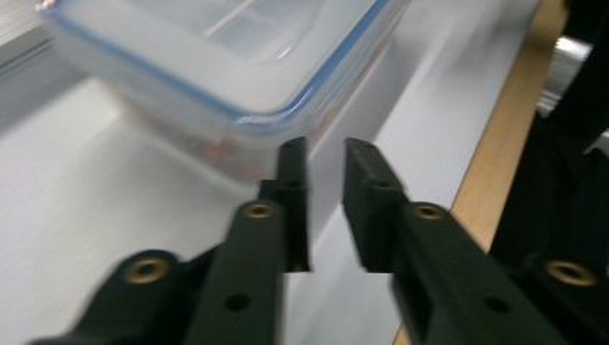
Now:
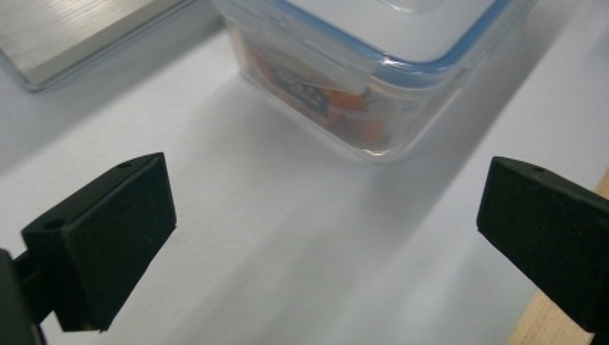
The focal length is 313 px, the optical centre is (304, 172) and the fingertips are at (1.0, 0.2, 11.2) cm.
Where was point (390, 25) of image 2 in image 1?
[243, 75]
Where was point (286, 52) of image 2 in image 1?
[150, 103]
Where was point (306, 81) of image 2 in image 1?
[178, 127]
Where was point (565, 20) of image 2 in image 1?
[426, 46]
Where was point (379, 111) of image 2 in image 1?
[248, 154]
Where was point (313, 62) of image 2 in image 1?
[174, 114]
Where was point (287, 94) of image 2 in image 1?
[169, 137]
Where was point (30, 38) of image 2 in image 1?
out of view
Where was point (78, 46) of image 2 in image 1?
out of view
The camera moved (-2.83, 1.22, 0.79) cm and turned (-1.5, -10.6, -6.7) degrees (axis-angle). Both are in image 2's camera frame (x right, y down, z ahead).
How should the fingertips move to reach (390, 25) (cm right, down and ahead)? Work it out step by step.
Same point in image 1: (243, 75)
Lens distortion: small
With the camera's turn undone = (243, 75) rotated by (1.5, 10.6, 6.7) degrees = (313, 64)
Parallax in x = 313 - 390 = -77 px
Pixels from centre = 313 - 304 = 9 px
Depth = (focal length · move right - pixels from centre · move ahead) / parallax = (313 · (-2.83) - 9 · 0.79) / (-77) = (-885.79 - 7.11) / (-77) = -892.9 / (-77) = 11.6 cm
Right of the camera = (x - centre x) · depth / focal length = (390 - 304) · 11.6 / 313 = 3.2 cm
Down from the camera = (y - centre y) · depth / focal length = (25 - 172) · 11.6 / 313 = -5.4 cm
From the fingertips = (right, down, depth) - fingertips = (3.2, -5.4, 11.6) - (1.0, 0.2, 11.2) = (2.2, -5.6, 0.4) cm
Between the fingers? no
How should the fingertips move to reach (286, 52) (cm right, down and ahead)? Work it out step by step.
Same point in image 1: (150, 103)
Lens distortion: small
With the camera's turn undone = (150, 103) rotated by (1.5, 10.6, 6.7) degrees = (225, 86)
Parallax in x = 225 - 286 = -61 px
Pixels from centre = 225 - 304 = -79 px
Depth = (focal length · move right - pixels from centre · move ahead) / parallax = (313 · (-2.83) - (-79) · 0.79) / (-61) = (-885.79 - (-62.41)) / (-61) = -823.38 / (-61) = 13.5 cm
Right of the camera = (x - centre x) · depth / focal length = (286 - 304) · 13.5 / 313 = -0.8 cm
Down from the camera = (y - centre y) · depth / focal length = (52 - 172) · 13.5 / 313 = -5.2 cm
From the fingertips = (right, down, depth) - fingertips = (-0.8, -5.2, 13.5) - (1.0, 0.2, 11.2) = (-1.8, -5.4, 2.3) cm
Between the fingers? no
